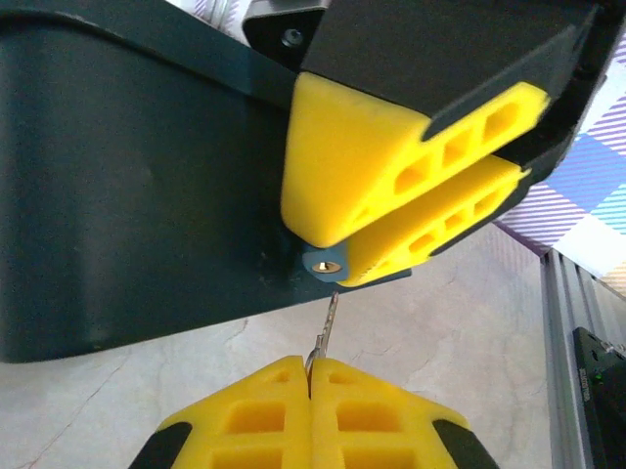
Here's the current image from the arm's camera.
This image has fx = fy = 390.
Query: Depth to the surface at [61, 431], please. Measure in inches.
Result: 6.6 inches
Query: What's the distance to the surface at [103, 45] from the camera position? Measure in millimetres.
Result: 64 millimetres
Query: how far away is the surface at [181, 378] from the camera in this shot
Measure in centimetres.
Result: 20.7 centimetres
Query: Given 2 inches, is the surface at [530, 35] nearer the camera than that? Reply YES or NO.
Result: NO
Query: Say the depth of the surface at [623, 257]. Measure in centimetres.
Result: 58.8 centimetres
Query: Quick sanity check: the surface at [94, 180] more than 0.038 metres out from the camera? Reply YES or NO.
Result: YES
